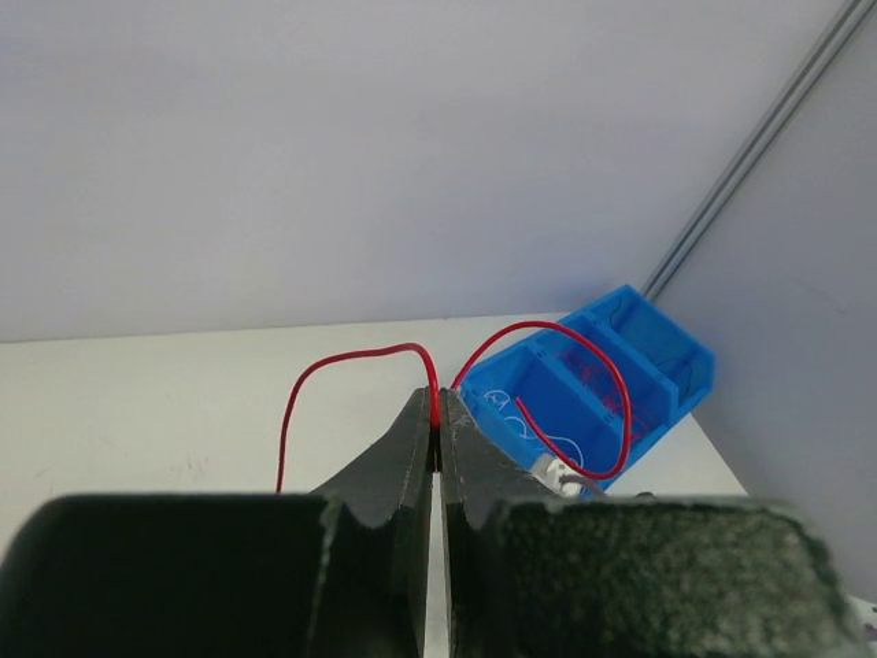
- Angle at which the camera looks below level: 44 deg
